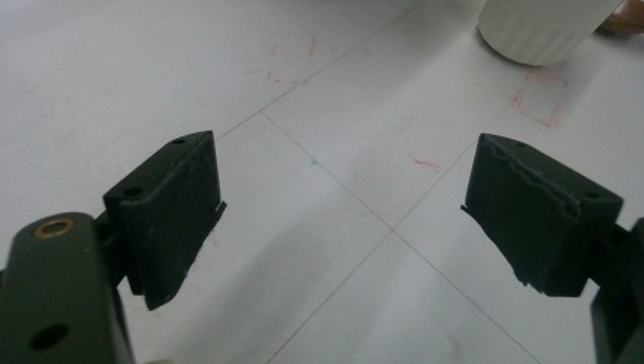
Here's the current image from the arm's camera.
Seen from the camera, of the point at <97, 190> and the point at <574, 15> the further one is the point at <574, 15>.
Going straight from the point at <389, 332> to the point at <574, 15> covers 0.184 m.
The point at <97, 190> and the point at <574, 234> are 0.170 m apart.
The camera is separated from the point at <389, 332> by 0.126 m.
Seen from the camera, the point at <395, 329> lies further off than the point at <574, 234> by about 0.059 m.
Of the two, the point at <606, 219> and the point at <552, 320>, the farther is the point at <552, 320>.
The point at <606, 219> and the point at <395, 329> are 0.084 m apart.
